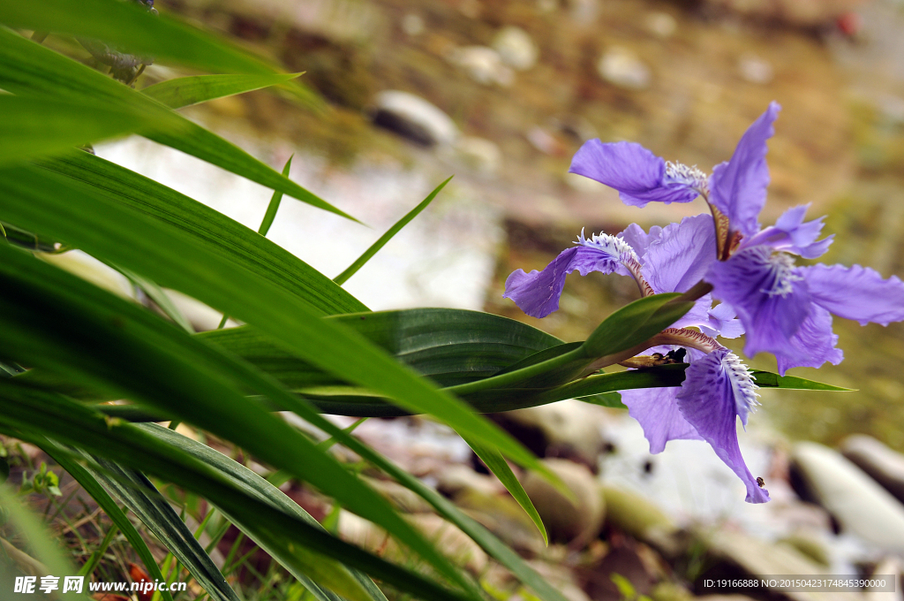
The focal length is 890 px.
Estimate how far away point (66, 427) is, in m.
0.241
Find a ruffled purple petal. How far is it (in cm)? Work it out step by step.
Pixel: (719, 410)
Endpoints: (704, 358), (749, 502)
Size in pixels = sqrt((749 - 704)^2 + (502 - 358)^2) = 151 px
Physical size ≈ 4.8 cm
Depth = focal length * physical size / size in pixels = 890 * 4.8 / 151 = 28.3 cm
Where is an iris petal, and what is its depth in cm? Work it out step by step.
Pixel: (629, 173)
Endpoints: (576, 152), (695, 197)
Size in pixels = sqrt((695 - 576)^2 + (197 - 152)^2) = 127 px
Physical size ≈ 4.4 cm
Depth = focal length * physical size / size in pixels = 890 * 4.4 / 127 = 30.8 cm
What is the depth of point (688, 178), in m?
0.303
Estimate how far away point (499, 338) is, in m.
0.275
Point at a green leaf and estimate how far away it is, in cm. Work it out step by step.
Pixel: (206, 231)
Endpoints: (63, 155), (366, 309)
Size in pixels = sqrt((366 - 63)^2 + (309 - 155)^2) = 340 px
Physical size ≈ 11.6 cm
Depth = focal length * physical size / size in pixels = 890 * 11.6 / 340 = 30.4 cm
